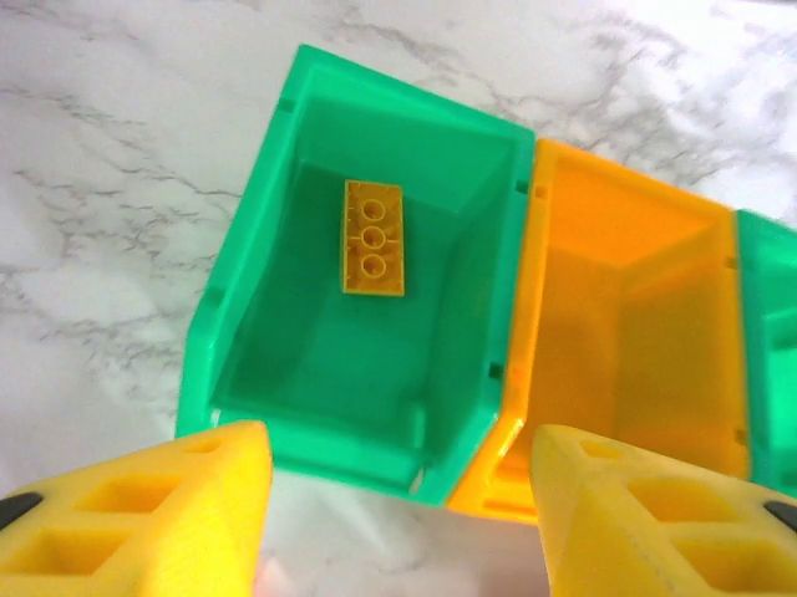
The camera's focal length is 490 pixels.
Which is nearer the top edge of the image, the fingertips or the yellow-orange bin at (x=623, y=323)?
the yellow-orange bin at (x=623, y=323)
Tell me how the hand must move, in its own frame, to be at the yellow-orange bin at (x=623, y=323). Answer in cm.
14.0 cm right; 9.5 cm down; 19.4 cm forward
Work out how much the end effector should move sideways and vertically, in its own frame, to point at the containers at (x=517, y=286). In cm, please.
4.9 cm right; 2.7 cm down
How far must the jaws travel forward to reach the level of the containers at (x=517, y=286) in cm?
11.8 cm
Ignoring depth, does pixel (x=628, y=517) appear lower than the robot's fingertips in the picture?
yes
